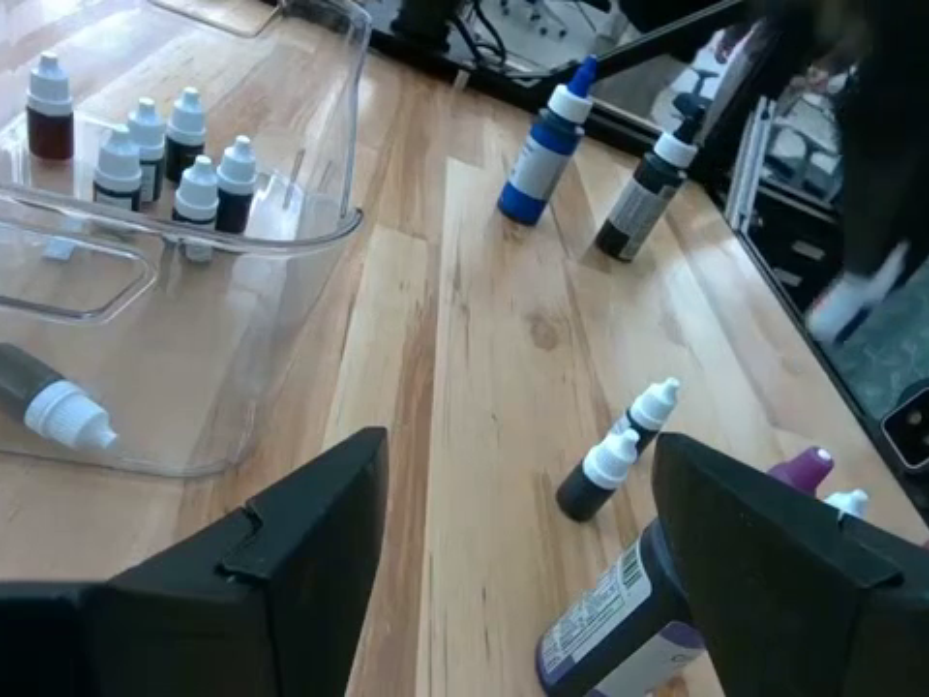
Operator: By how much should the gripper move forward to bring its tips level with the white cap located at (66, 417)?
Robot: 3.0 inches
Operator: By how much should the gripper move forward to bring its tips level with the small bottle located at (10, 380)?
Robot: 3.1 inches
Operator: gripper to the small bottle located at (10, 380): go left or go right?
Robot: left
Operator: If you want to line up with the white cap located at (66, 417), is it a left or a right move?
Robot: left
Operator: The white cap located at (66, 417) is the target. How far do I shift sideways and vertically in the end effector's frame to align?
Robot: left 5.4 inches / down 1.1 inches
